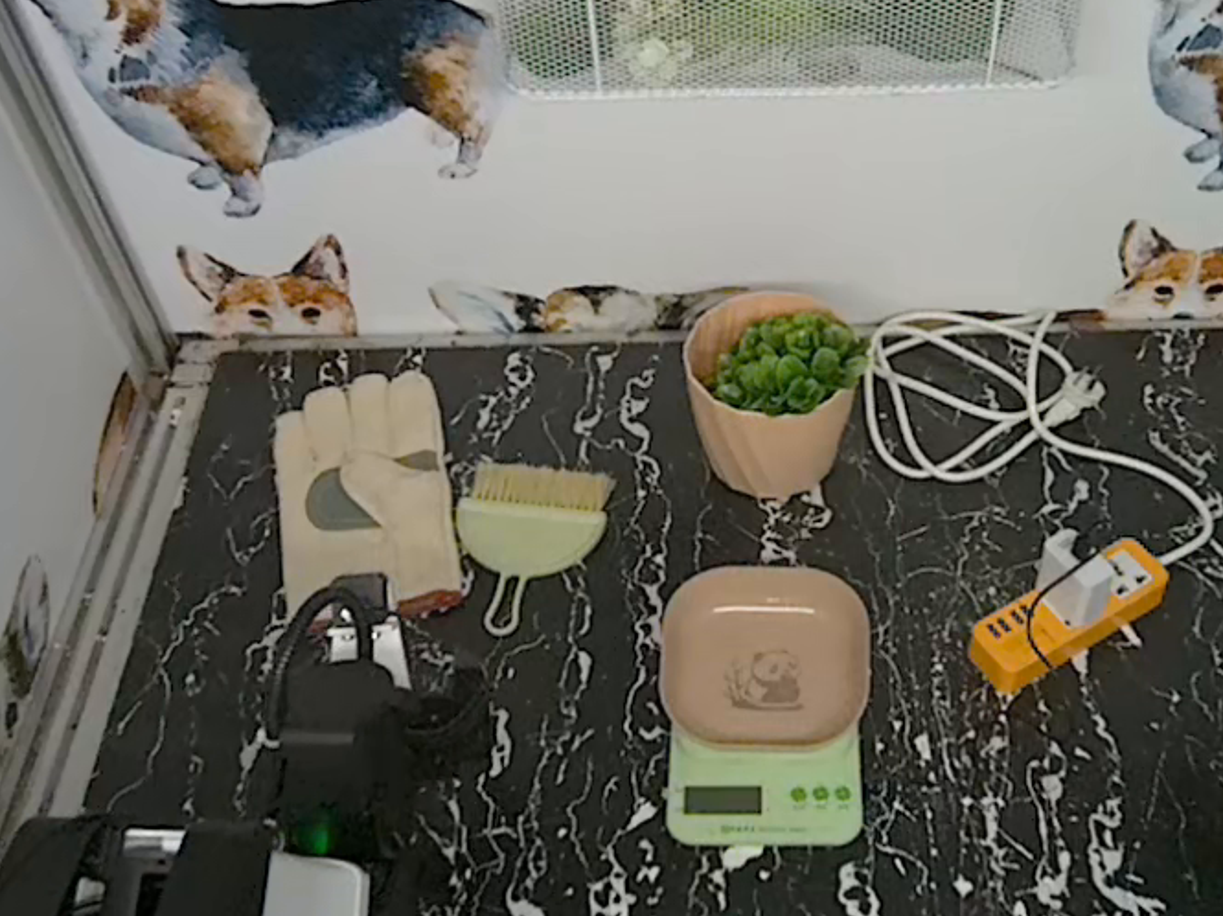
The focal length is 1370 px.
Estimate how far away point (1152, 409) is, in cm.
119.0
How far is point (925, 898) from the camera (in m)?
0.91
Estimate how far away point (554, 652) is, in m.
1.04
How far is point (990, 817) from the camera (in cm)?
94.8
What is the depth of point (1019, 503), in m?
1.12
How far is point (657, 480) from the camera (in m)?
1.14
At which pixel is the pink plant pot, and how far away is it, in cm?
(786, 458), 108.0 cm
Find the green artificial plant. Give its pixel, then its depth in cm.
(777, 366), 102.7 cm
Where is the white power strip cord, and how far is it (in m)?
(948, 392), 1.150 m
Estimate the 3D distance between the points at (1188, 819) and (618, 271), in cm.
66.2
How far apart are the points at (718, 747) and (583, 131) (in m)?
0.52
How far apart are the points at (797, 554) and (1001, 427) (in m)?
0.22
